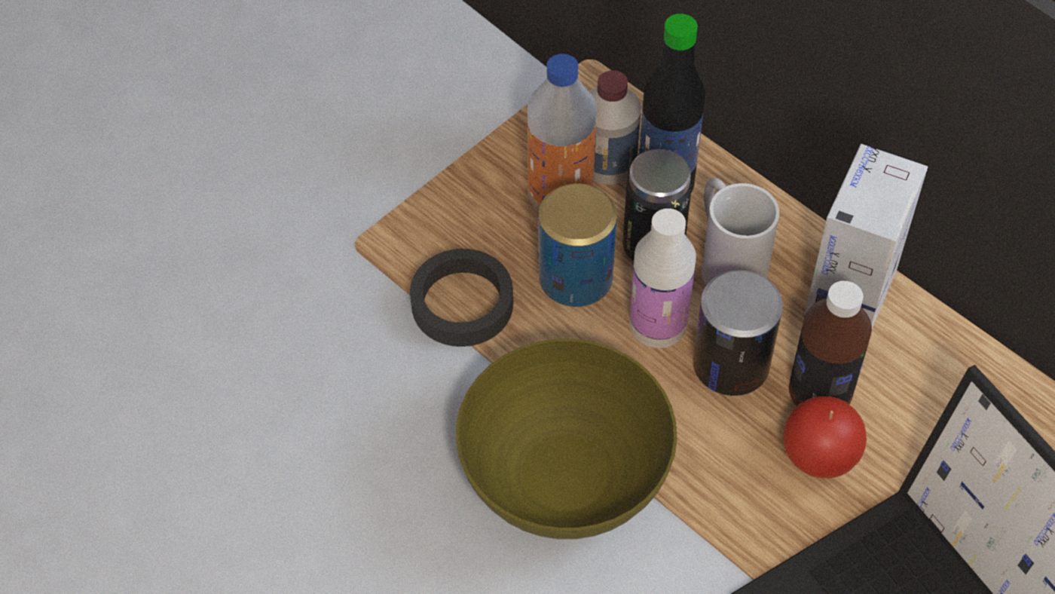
How far from the jar near column 654, row 193 is the bottle near column 674, row 96 in feet?
Answer: Just about 0.3 ft.
camera distance: the surface at column 705, row 116 less than the jar near column 654, row 193? Yes or no?
Answer: No.
I'd like to know the distance between the surface at column 553, row 347 and the box near column 868, row 227. In feet, please.
Answer: I'd say 1.0 ft.
